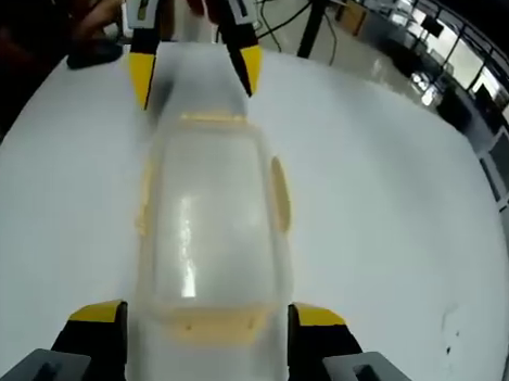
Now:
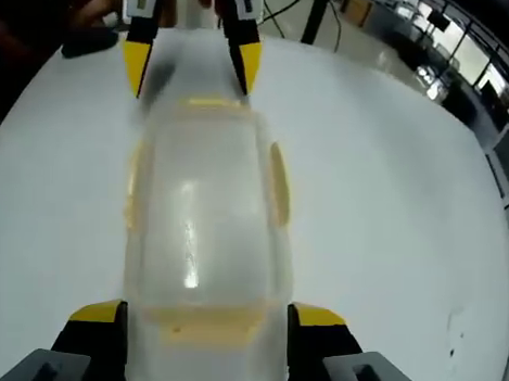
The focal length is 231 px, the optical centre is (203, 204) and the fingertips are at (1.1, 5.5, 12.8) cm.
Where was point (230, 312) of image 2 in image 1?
[233, 312]
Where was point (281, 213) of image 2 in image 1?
[282, 220]
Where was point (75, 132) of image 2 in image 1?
[83, 143]
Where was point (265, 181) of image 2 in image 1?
[266, 192]
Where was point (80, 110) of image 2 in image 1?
[88, 121]
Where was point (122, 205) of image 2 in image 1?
[133, 214]
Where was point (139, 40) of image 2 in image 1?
[143, 52]
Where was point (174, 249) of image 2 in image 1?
[181, 253]
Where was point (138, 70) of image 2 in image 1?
[144, 81]
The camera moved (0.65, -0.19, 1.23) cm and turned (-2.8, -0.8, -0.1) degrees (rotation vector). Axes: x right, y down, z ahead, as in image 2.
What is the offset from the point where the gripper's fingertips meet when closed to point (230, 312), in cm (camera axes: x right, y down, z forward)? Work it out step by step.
In image 1: (233, 312)
Lens distortion: too large to triangulate
Estimated depth: about 13.6 cm
Right of the camera: about 1.8 cm
Down from the camera: about 7.0 cm
From the fingertips = (right, down, depth) - fingertips = (1.8, 7.0, 13.6) - (1.1, 5.5, 12.8) = (0.7, 1.5, 0.8) cm
Between the fingers? maybe
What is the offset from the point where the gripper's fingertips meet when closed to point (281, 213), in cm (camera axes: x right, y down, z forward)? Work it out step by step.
In image 1: (282, 220)
Lens distortion: small
Corrected for the turn = (282, 220) rotated by (2.8, 0.8, 0.1) degrees = (285, 209)
Shift in x = 285 - 281 = 4 px, too small to triangulate
Estimated depth: about 16.7 cm
Right of the camera: about 5.9 cm
Down from the camera: about 0.7 cm
From the fingertips = (right, down, depth) - fingertips = (5.9, 0.7, 16.7) - (1.1, 5.5, 12.8) = (4.8, -4.8, 3.9) cm
Between the fingers? no
